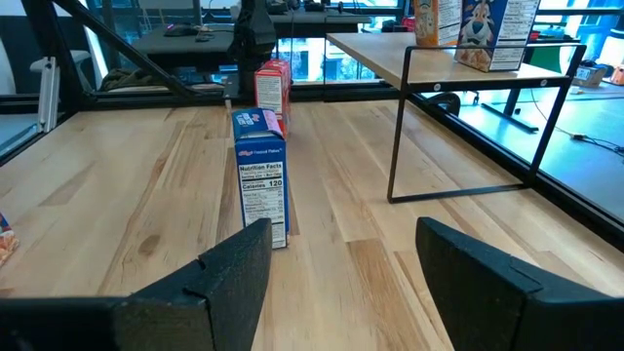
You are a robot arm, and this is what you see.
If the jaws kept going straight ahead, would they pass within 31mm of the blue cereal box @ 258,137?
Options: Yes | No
No
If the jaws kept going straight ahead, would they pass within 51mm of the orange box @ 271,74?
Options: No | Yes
No
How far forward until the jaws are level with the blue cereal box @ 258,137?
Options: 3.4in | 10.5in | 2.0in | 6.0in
6.0in
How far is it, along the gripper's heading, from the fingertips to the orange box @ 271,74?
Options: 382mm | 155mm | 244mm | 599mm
382mm
